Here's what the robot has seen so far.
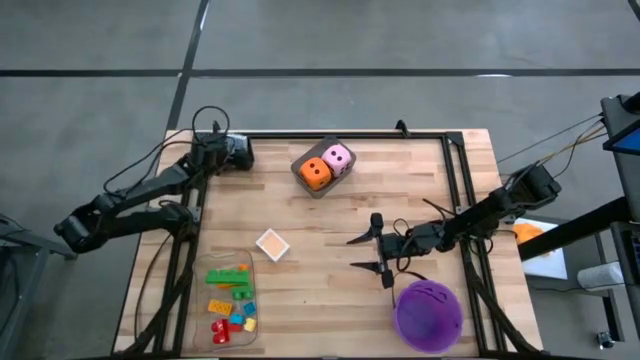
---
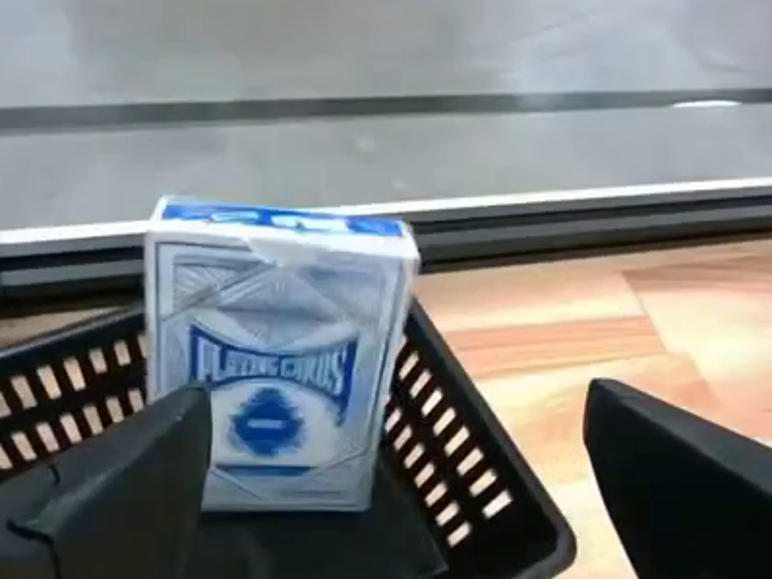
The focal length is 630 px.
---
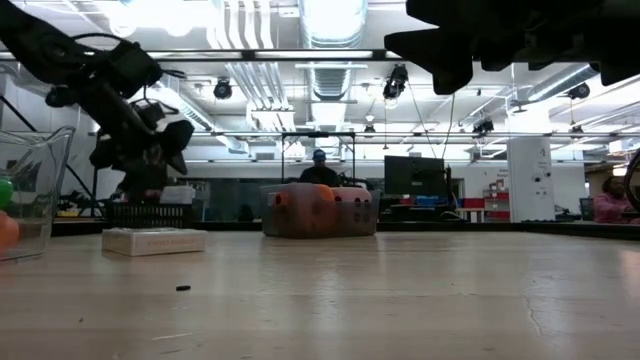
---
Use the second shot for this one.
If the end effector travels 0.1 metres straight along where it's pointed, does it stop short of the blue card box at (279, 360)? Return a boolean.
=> False
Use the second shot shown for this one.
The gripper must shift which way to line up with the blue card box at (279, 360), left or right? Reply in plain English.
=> Left for the blue card box at (279, 360).
